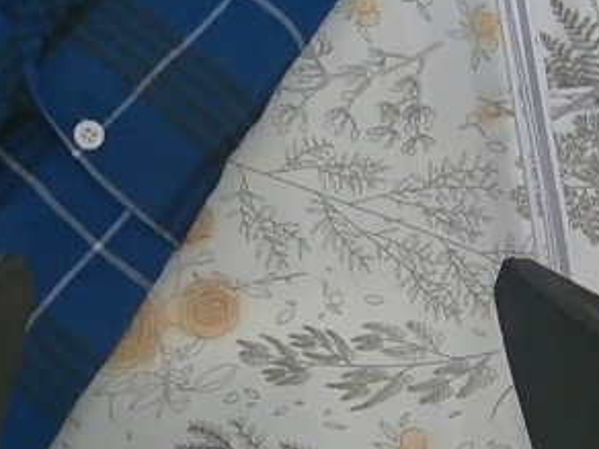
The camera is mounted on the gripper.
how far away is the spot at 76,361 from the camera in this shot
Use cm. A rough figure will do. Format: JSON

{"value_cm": 34}

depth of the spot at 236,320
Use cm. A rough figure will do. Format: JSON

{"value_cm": 36}

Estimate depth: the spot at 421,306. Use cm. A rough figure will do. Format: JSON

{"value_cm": 36}

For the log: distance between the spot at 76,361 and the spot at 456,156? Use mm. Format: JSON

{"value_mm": 191}

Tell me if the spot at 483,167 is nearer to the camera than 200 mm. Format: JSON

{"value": false}

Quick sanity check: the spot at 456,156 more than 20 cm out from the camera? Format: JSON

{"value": true}

